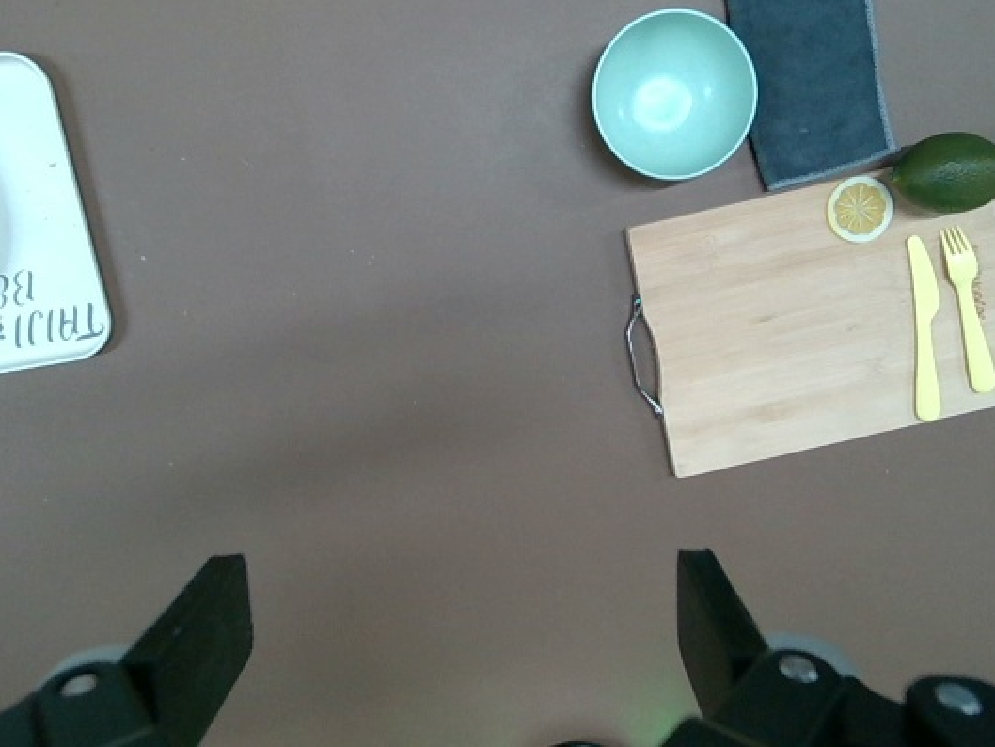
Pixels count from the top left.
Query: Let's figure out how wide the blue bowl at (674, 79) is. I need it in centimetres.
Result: around 13.2 centimetres
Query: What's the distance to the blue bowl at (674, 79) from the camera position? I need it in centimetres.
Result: around 61.6 centimetres
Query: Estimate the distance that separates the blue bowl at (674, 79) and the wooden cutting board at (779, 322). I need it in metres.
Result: around 0.233 metres
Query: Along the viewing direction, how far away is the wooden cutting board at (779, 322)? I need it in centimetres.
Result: around 65.1 centimetres
